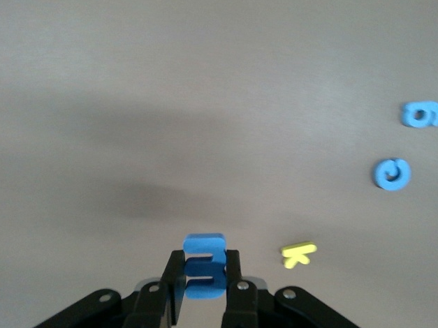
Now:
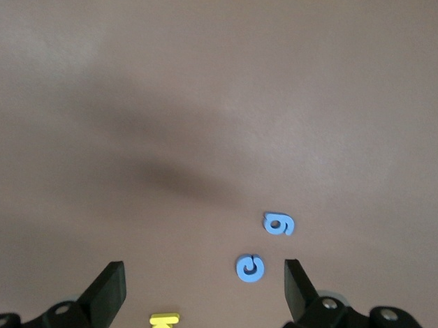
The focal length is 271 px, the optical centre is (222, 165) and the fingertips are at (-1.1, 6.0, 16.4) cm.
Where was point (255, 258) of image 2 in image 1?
[397, 161]
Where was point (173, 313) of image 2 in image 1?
[306, 242]
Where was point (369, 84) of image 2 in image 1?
out of view
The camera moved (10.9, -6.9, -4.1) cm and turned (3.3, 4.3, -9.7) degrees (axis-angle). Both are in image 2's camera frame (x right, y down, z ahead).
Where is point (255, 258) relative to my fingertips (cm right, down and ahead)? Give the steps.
Match in image 1: (397, 161)
Lens distortion: small
With the camera's turn undone = (397, 161) rotated by (-3.3, -4.3, 9.7) degrees = (367, 203)
Disparity in x = 367 - 255 = 112 px
Pixels from centre = 367 - 222 = 145 px
Depth = (focal length × move right - pixels from centre × move ahead) / disparity = (271 × 10.9 - 145 × (-4.1)) / 112 = (2953.9 - (-594.5)) / 112 = 3548.4 / 112 = 31.7 cm
Right of the camera = (x - centre x) × depth / focal length = (255 - 222) × 31.7 / 271 = 3.9 cm
Down from the camera = (y - centre y) × depth / focal length = (258 - 165) × 31.7 / 271 = 10.9 cm
Offset = (right, down, depth) - fingertips = (3.9, 10.9, 31.7) - (-1.1, 6.0, 16.4) = (5.0, 4.9, 15.3) cm
Between the fingers? no
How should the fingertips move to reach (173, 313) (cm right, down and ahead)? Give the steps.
Match in image 1: (306, 242)
Lens distortion: small
With the camera's turn undone = (306, 242) rotated by (-3.3, -4.3, 9.7) degrees = (270, 269)
Disparity in x = 270 - 173 = 97 px
Pixels from centre = 270 - 222 = 48 px
Depth = (focal length × move right - pixels from centre × move ahead) / disparity = (271 × 10.9 - 48 × (-4.1)) / 97 = (2953.9 - (-196.8)) / 97 = 3150.7 / 97 = 32.5 cm
Right of the camera ≈ -6.0 cm
Down from the camera ≈ 17.9 cm
Offset = (right, down, depth) - fingertips = (-6.0, 17.9, 32.5) - (-1.1, 6.0, 16.4) = (-4.9, 11.9, 16.1) cm
Between the fingers? no
